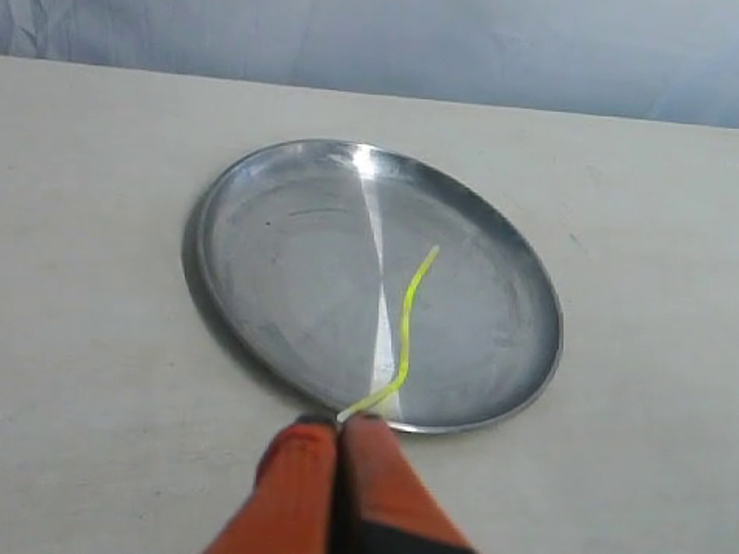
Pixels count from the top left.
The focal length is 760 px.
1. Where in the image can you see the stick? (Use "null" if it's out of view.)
[405, 322]
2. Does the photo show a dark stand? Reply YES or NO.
NO
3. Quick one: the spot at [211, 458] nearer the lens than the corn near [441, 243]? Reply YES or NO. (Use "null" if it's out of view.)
null
